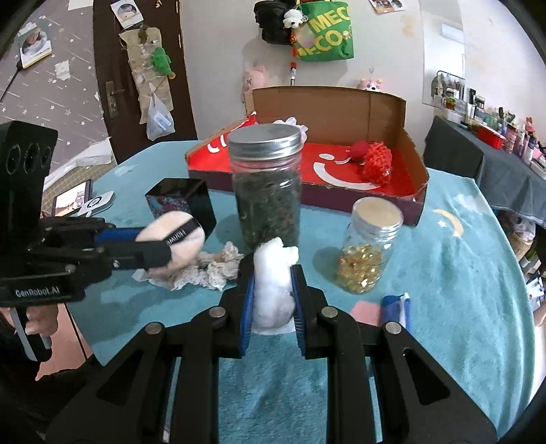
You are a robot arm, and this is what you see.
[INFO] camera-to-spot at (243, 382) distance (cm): 11.9
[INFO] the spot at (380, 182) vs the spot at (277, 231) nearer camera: spot at (277, 231)
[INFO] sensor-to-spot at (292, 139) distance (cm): 13.7
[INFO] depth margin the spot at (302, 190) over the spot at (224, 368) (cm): 13.4
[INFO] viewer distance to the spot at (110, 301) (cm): 17.2
